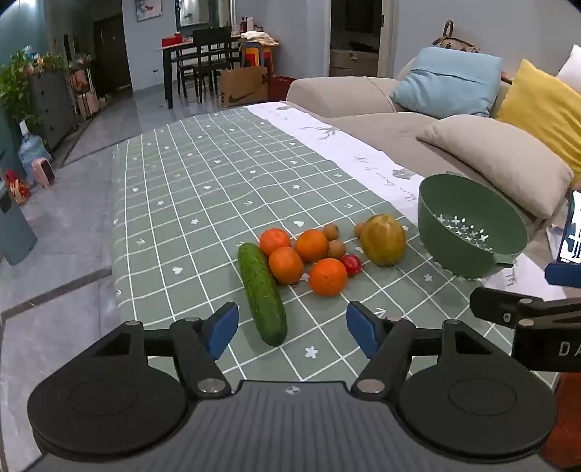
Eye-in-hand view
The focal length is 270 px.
1. How far does the camera sit from the surface at 200,89?
264.3 cm.
2. Depth estimate for the surface at 116,58, please.
Roughly 323.2 cm.
3. Depth reading at the surface at 415,32?
108.9 cm from the camera.
4. Compare the depth of the surface at 452,363 and the surface at 168,139. Which is farther?
My answer is the surface at 168,139.
5. Q: distance between the surface at 200,89 and the surface at 168,139?
roughly 252.0 cm
6. The surface at 424,113 is how far from the camera?
I'd say 91.3 cm.
7. Compute the norm of the vector from the surface at 424,113 to the surface at 448,193.
About 72.6 cm.
8. How far is the surface at 116,58 away from the surface at 415,32?
The distance is about 491.7 cm.
